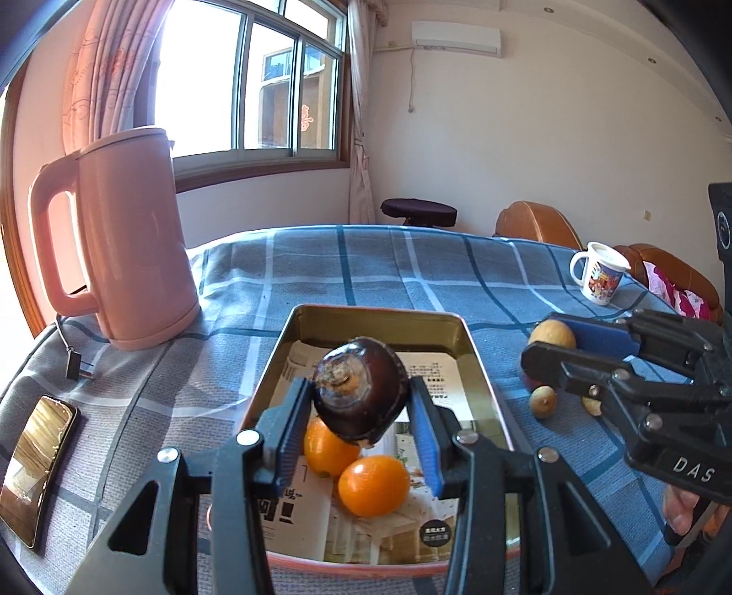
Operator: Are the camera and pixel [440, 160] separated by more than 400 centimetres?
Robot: No.
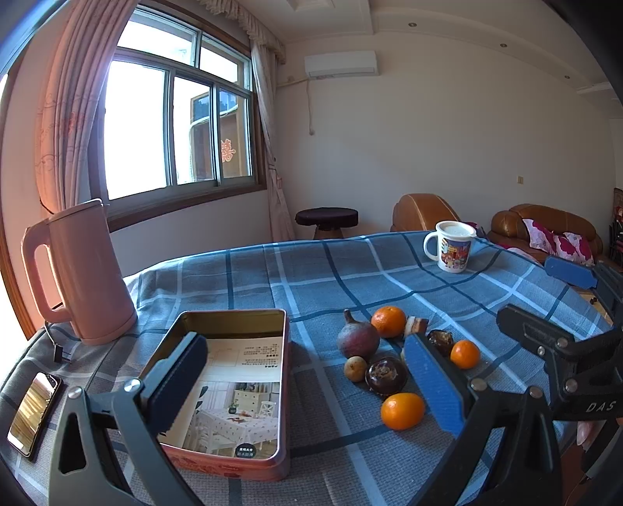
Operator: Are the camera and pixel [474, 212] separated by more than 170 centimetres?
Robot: Yes.
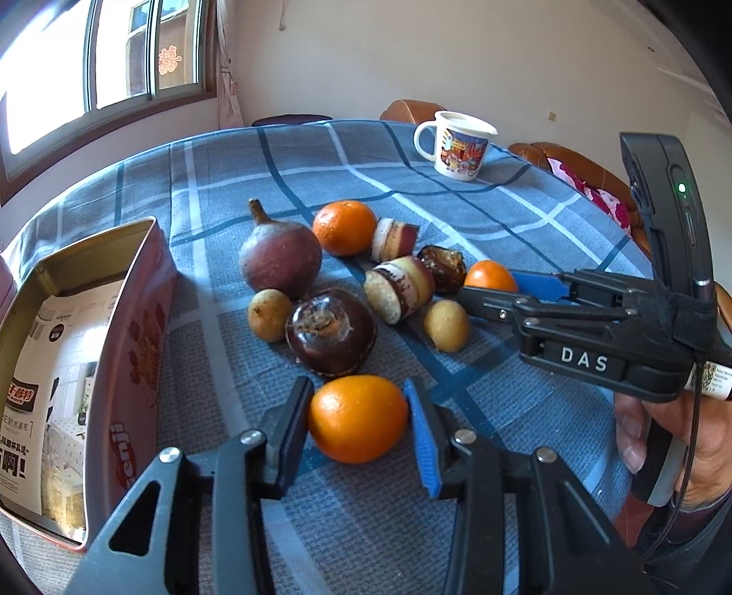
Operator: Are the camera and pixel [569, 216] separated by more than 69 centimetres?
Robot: No.
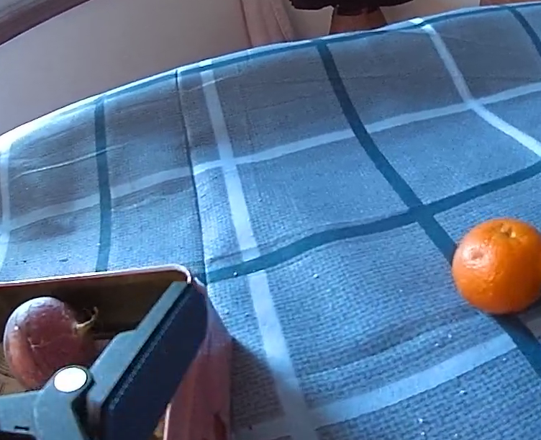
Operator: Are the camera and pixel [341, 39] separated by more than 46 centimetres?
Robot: No.
